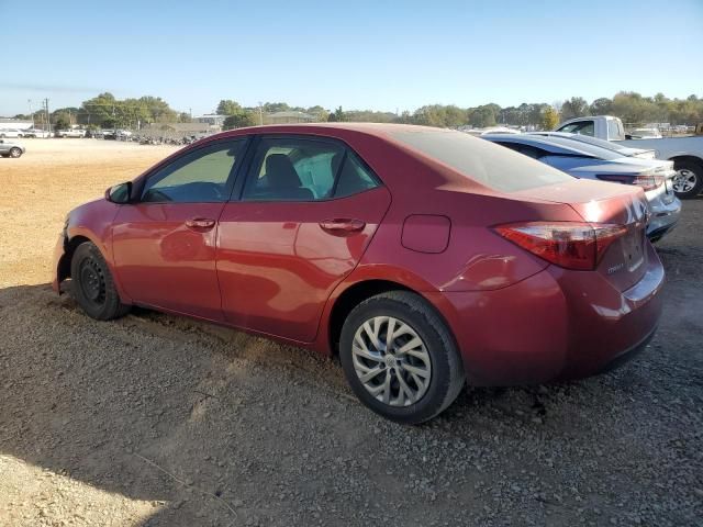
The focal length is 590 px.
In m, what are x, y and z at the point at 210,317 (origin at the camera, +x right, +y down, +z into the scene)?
(-0.95, 0.37, 3.96)

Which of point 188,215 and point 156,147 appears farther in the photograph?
point 156,147

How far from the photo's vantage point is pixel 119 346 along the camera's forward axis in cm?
429

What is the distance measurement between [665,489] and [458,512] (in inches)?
36.9

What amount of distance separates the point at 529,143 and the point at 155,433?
581 cm

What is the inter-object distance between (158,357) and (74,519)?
164 centimetres

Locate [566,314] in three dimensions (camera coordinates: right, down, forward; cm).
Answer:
(97, 23, 266)

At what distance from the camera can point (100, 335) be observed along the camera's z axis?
14.8ft

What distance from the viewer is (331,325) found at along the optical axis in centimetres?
337

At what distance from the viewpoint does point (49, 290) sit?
5.67 metres

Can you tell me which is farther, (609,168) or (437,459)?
(609,168)

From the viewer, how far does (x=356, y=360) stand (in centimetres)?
325

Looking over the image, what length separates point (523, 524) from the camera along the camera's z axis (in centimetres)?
243

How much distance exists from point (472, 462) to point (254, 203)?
1940 millimetres

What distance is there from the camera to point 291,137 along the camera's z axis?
3674mm

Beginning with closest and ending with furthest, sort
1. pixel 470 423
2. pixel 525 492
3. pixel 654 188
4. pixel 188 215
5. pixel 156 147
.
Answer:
1. pixel 525 492
2. pixel 470 423
3. pixel 188 215
4. pixel 654 188
5. pixel 156 147

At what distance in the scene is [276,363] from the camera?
396 cm

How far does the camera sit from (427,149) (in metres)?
3.29

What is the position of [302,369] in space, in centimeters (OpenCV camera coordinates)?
(-32, 70, 388)

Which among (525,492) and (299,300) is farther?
(299,300)

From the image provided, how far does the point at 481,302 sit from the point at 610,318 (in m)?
0.61

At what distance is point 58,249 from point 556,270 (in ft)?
13.5

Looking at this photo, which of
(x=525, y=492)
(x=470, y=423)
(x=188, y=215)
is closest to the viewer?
(x=525, y=492)
